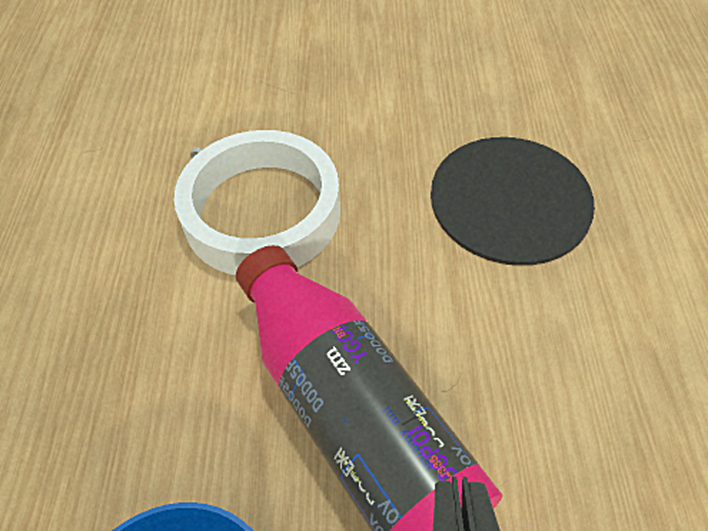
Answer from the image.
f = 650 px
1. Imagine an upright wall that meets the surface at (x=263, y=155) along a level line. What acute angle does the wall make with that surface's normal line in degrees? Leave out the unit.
90
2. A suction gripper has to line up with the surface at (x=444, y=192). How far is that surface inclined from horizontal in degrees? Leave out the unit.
0
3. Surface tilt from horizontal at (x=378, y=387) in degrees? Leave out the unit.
12
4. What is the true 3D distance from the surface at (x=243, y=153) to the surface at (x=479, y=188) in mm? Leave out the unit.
152
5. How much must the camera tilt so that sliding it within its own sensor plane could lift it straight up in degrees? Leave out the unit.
56
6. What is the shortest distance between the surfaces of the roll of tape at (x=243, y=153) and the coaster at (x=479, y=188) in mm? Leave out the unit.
57
